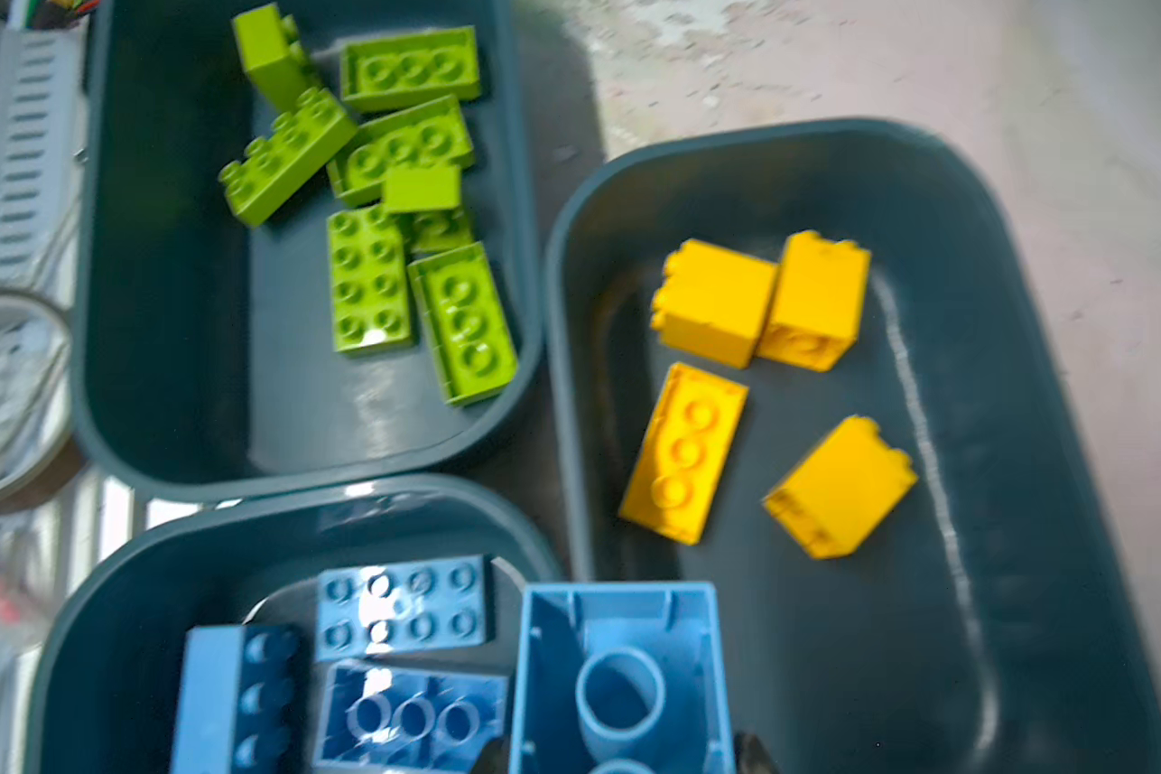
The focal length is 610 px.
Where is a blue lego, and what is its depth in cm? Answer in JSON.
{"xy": [233, 746], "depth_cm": 20.7}
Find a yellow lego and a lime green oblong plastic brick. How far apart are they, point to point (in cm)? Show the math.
Yellow lego: pixel (697, 414), depth ~ 25.5 cm
Lime green oblong plastic brick: pixel (456, 294), depth ~ 27.3 cm
Difference across the image ~ 11.6 cm
Depth difference = 27.3 - 25.5 = 1.8 cm
Straight-line distance = sqrt(difference across the image**2 + depth difference**2) = sqrt(11.6**2 + 1.8**2) = 11.7 cm
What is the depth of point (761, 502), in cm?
25.6
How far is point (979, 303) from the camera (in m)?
0.232
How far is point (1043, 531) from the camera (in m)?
0.211
